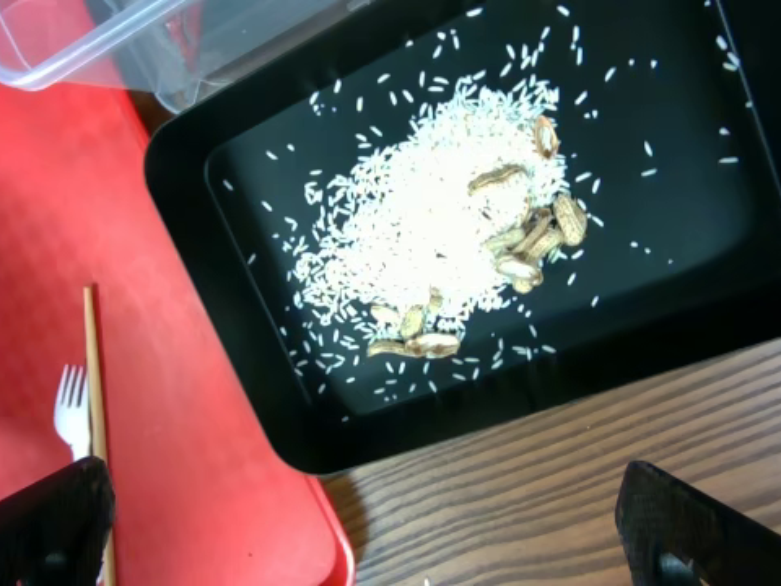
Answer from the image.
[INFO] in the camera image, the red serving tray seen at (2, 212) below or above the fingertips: above
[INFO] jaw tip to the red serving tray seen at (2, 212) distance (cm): 32.4
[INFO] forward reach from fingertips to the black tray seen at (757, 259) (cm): 15.0
